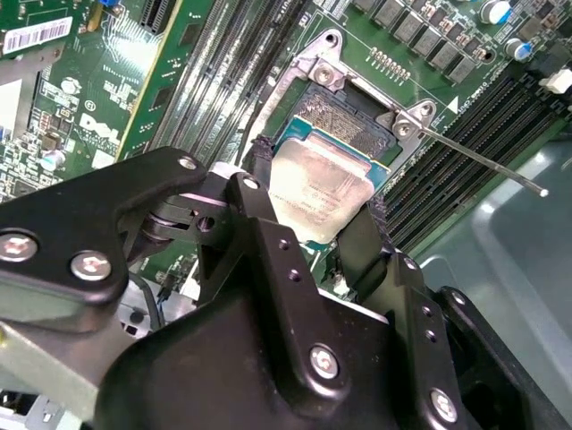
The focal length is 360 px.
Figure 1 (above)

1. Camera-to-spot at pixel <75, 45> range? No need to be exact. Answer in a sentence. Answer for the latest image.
The z-distance from the camera to the spot at pixel <75, 45> is 157 millimetres.
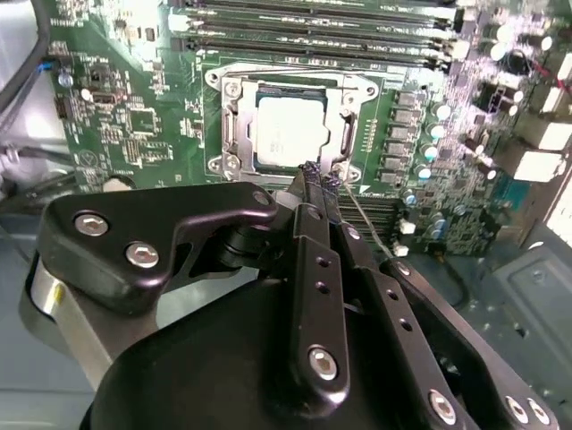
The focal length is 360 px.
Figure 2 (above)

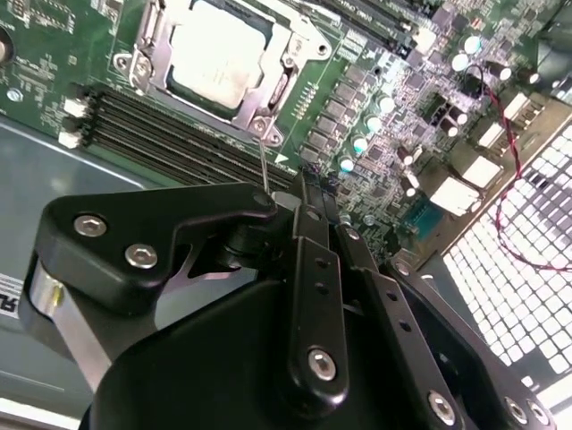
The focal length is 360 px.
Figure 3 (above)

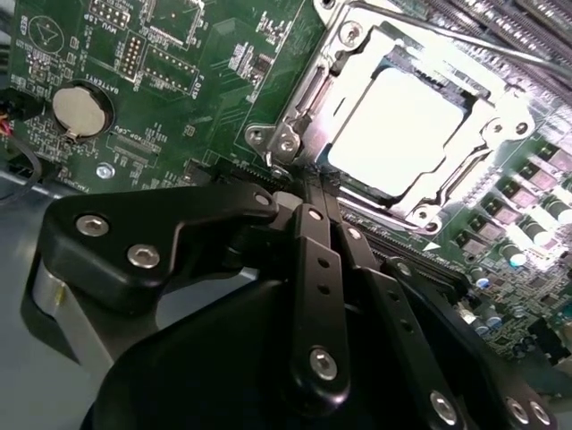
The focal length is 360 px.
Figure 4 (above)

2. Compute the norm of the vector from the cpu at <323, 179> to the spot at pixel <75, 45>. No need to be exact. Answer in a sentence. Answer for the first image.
The real-world distance between the cpu at <323, 179> and the spot at pixel <75, 45> is approximately 127 millimetres.
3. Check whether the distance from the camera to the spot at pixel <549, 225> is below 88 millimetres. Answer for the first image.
no
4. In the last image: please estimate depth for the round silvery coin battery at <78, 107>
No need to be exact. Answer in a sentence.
The z-distance from the camera to the round silvery coin battery at <78, 107> is 136 millimetres.
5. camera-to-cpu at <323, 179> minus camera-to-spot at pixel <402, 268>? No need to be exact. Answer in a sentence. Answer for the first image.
With the spot at pixel <402, 268> set to zero depth, the cpu at <323, 179> sits at 24 millimetres.
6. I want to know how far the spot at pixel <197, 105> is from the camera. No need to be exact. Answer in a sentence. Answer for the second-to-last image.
As far as I can tell, the spot at pixel <197, 105> is 200 millimetres from the camera.
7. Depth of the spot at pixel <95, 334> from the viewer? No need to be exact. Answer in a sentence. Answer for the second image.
The spot at pixel <95, 334> is at a depth of 65 millimetres.
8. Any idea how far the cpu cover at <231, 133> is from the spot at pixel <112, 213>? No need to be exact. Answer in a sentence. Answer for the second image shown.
A straight line from the cpu cover at <231, 133> to the spot at pixel <112, 213> would be 150 millimetres long.
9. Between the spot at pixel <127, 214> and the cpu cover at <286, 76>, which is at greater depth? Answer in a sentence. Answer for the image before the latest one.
Given the spot at pixel <127, 214> and the cpu cover at <286, 76>, the farther one from the lens is the cpu cover at <286, 76>.
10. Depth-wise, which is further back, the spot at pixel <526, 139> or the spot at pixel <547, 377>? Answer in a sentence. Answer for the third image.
Given the spot at pixel <526, 139> and the spot at pixel <547, 377>, the farther one from the lens is the spot at pixel <526, 139>.
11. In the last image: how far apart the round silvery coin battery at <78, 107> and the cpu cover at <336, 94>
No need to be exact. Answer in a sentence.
The direct distance between the round silvery coin battery at <78, 107> and the cpu cover at <336, 94> works out to 99 millimetres.
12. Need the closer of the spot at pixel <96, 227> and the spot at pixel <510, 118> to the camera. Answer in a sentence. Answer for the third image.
When the spot at pixel <96, 227> and the spot at pixel <510, 118> are compared by distance to the camera, the closer is the spot at pixel <96, 227>.
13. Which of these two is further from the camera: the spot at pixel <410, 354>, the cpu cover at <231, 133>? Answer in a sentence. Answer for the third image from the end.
Of the spot at pixel <410, 354> and the cpu cover at <231, 133>, the one farther from the camera is the cpu cover at <231, 133>.
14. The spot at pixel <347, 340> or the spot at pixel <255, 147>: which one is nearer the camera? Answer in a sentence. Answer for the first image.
When the spot at pixel <347, 340> and the spot at pixel <255, 147> are compared by distance to the camera, the closer is the spot at pixel <347, 340>.
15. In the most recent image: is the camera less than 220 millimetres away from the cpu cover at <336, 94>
yes
